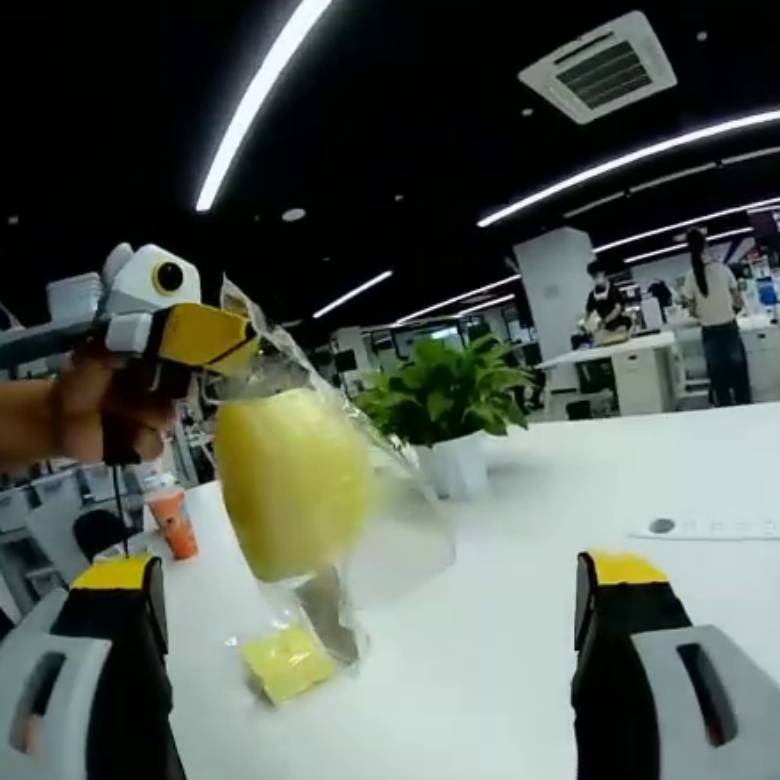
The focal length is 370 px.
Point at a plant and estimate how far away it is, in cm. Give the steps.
Location: (447, 394)
Endpoints: (435, 341), (450, 439)
Span in the image = sqrt((450 - 435)^2 + (439 - 341)^2) = 99 px
True span ≈ 19.4 cm
Depth = focal length * true span / span in the image = 370 * 19.4 / 99 = 72.5 cm
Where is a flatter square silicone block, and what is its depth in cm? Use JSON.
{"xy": [286, 660], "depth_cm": 30.2}
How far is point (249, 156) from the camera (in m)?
2.23
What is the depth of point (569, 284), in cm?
464.9
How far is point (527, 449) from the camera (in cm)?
91.6
